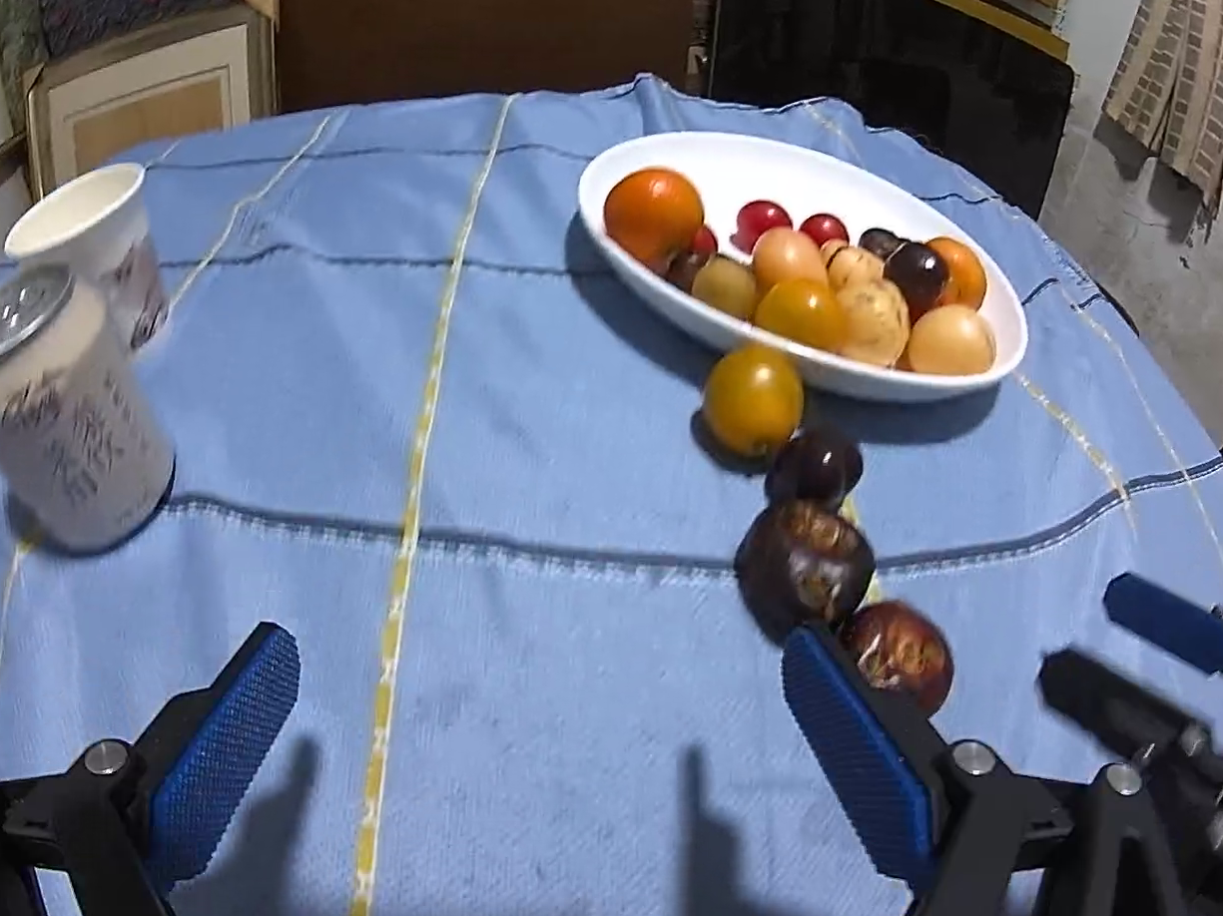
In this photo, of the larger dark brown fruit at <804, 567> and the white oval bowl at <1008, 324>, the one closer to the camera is the larger dark brown fruit.
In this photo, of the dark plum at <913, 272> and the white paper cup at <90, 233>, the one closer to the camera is the white paper cup.
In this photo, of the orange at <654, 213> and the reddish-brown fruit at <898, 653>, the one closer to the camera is the reddish-brown fruit.
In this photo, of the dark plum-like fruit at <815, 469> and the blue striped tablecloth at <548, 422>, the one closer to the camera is the dark plum-like fruit.
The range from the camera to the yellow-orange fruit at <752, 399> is 20.4 cm.
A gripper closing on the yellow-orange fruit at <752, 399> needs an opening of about 3.7 cm.
